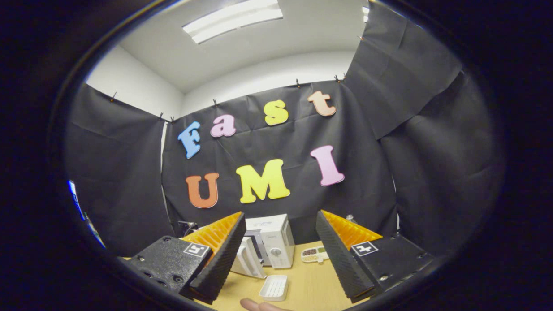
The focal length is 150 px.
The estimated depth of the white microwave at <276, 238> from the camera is 0.47 m.
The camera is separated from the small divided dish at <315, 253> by 0.53 m.
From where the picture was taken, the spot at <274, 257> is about 0.45 m away.
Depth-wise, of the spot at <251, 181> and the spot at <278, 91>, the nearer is the spot at <251, 181>.
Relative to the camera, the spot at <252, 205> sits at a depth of 0.95 m.
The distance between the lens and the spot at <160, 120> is 1.03 m.
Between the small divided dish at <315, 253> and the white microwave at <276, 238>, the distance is 0.27 m.
